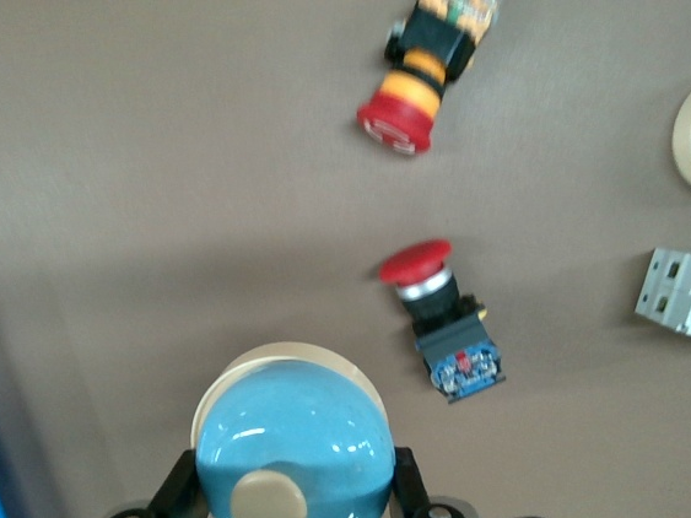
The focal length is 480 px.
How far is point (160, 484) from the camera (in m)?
0.292
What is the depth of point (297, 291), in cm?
26.2
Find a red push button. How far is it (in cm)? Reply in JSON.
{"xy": [441, 320], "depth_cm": 23.4}
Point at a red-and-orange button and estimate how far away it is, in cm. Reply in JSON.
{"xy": [424, 73], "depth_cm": 20.9}
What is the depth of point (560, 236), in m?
0.248
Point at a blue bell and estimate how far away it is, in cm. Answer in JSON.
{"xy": [293, 452], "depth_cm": 12.0}
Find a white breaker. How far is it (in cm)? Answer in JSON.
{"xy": [681, 292], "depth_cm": 21.8}
